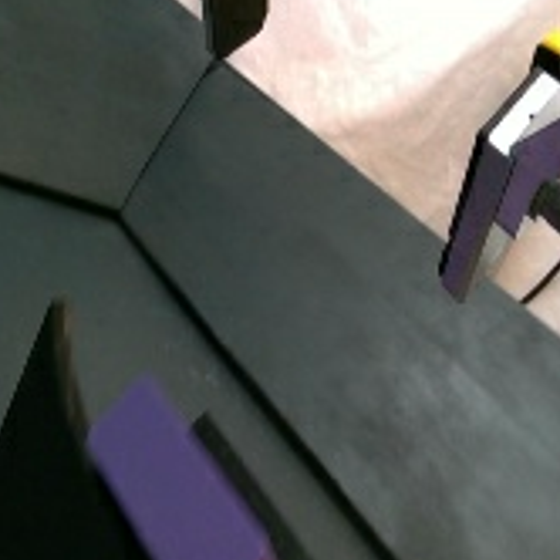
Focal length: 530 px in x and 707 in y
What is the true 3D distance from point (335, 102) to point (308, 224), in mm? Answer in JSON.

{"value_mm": 200}

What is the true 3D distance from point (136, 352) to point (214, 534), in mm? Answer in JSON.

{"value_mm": 231}

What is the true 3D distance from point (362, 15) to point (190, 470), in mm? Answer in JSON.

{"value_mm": 578}

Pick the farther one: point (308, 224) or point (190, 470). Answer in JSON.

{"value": "point (308, 224)"}

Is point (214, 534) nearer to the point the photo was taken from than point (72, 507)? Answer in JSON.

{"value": true}

